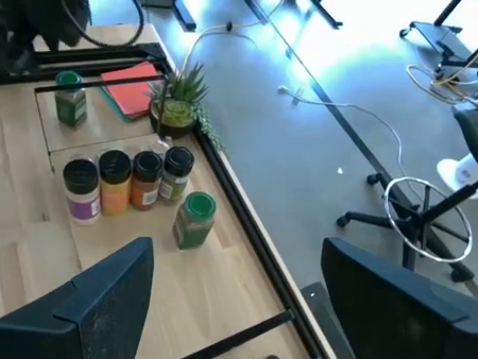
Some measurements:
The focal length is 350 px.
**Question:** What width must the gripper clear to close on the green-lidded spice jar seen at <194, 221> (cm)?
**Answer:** roughly 5.3 cm

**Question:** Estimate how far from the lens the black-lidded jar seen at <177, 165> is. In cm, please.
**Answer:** Approximately 50.7 cm.

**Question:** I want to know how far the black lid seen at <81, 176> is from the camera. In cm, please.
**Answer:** Maybe 45.2 cm.

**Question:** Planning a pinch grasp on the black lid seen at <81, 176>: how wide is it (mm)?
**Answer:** I'd put it at 43 mm.

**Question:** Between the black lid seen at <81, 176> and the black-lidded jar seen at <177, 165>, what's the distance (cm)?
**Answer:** Approximately 13.6 cm.

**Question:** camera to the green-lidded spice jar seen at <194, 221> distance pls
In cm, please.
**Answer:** Maybe 47.4 cm.

